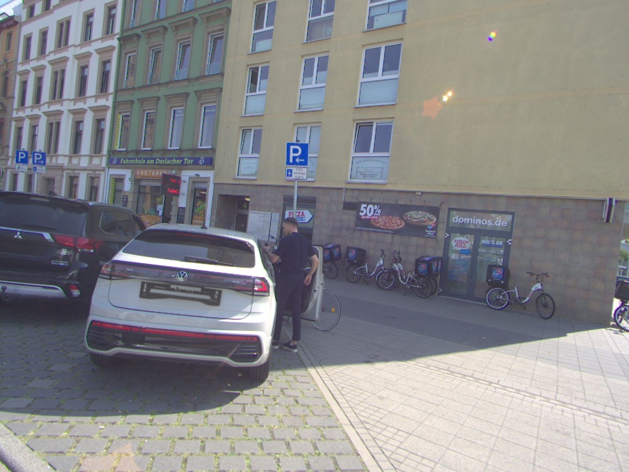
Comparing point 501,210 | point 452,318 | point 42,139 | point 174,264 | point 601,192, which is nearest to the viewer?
point 174,264

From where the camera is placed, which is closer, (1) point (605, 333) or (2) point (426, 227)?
(1) point (605, 333)

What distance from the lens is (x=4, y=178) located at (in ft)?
101

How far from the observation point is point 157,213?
22323 millimetres

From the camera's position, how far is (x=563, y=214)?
1093cm

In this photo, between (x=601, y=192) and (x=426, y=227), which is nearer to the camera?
(x=601, y=192)

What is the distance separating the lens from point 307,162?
7124 mm

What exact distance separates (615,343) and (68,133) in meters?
30.3

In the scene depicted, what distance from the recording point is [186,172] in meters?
19.6

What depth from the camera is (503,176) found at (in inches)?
461

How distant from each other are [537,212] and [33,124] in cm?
3329

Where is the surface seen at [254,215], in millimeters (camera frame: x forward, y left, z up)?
(16904, 2584, 857)

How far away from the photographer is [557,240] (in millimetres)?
10946

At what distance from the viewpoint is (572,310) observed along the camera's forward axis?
34.9 ft

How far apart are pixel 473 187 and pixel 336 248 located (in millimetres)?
4815

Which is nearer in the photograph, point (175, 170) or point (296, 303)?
point (296, 303)

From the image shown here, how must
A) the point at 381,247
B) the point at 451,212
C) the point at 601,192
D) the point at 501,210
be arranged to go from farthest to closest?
the point at 381,247 → the point at 451,212 → the point at 501,210 → the point at 601,192

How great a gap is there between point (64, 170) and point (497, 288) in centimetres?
2725

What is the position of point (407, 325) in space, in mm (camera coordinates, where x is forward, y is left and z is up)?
(7856, -1903, -1766)

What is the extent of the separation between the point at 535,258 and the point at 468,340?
547 centimetres

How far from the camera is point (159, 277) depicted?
3.24 meters

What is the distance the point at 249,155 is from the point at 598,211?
12.9 m

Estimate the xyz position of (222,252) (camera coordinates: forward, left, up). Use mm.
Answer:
(3344, 791, -140)
